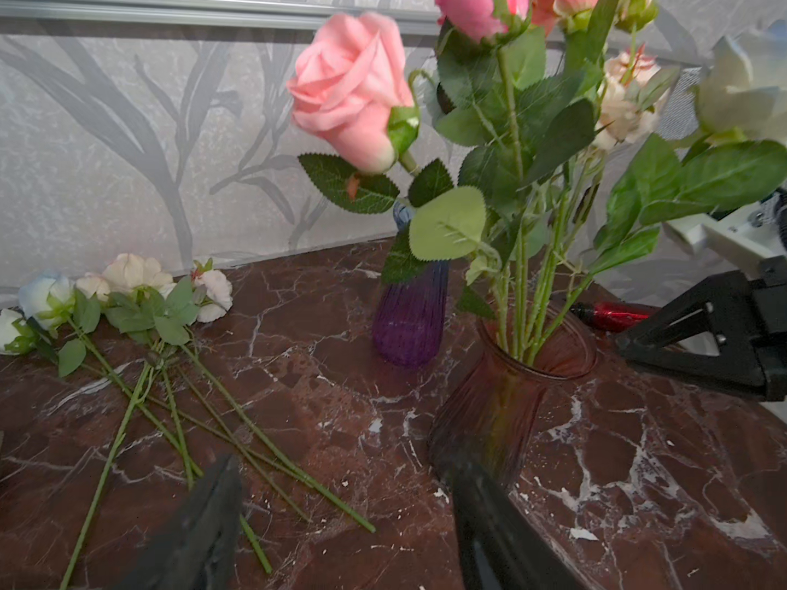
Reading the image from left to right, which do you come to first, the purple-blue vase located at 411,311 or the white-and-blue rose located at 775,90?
The purple-blue vase.
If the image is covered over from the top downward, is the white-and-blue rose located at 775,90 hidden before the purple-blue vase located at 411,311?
Yes.
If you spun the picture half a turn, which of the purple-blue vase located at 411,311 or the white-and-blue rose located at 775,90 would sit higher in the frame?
The purple-blue vase.
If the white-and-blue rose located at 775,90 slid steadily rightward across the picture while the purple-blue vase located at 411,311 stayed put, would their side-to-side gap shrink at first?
No.
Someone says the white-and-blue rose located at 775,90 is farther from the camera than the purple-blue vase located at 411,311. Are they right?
No.
